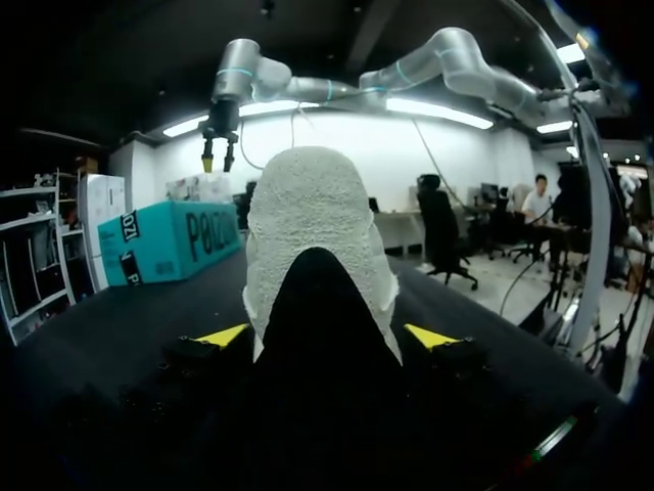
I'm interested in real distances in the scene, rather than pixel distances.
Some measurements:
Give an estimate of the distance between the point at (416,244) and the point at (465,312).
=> 3.57 m.
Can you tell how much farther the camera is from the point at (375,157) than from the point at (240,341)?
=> 2.97 m.
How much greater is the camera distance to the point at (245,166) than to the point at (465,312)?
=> 2.71 m.
